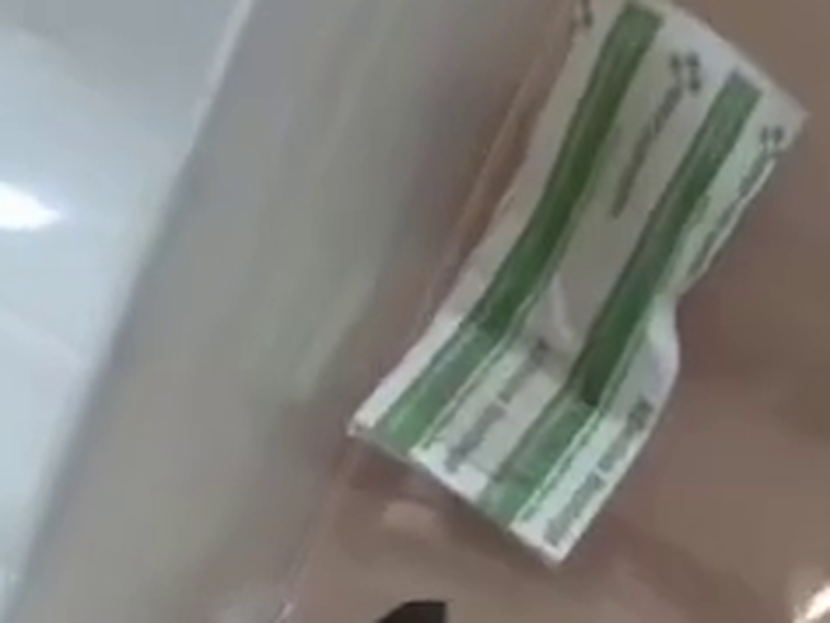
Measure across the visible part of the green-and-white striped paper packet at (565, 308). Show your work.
Physical size ≈ 8.3 cm
Opposite edges: (462, 499), (716, 31)
Apparent size = √((716 - 462)² + (499 - 31)²) = 532 px
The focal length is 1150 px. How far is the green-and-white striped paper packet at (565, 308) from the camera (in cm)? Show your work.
Depth = focal length · physical size / apparent size = 1150 · 8.3 / 532 = 17.9 cm
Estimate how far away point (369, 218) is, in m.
0.193
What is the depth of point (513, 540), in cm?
19.9
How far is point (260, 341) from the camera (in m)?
0.195
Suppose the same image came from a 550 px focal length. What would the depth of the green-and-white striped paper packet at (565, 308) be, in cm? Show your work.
Depth = focal length · physical size / apparent size = 550 · 8.3 / 532 = 8.6 cm
